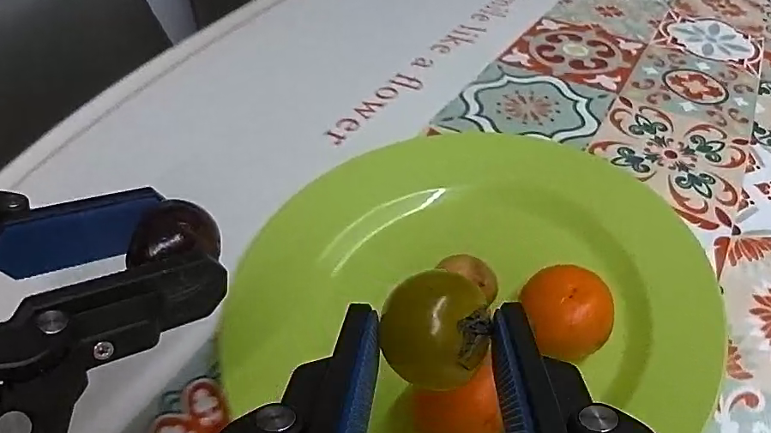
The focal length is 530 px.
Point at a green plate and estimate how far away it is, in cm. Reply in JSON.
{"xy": [515, 201], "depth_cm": 27.1}
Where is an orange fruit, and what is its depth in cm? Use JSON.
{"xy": [567, 303], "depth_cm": 19.2}
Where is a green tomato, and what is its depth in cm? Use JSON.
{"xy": [434, 321], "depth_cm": 11.6}
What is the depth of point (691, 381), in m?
0.178
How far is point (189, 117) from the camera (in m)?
0.373
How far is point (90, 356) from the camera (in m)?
0.086
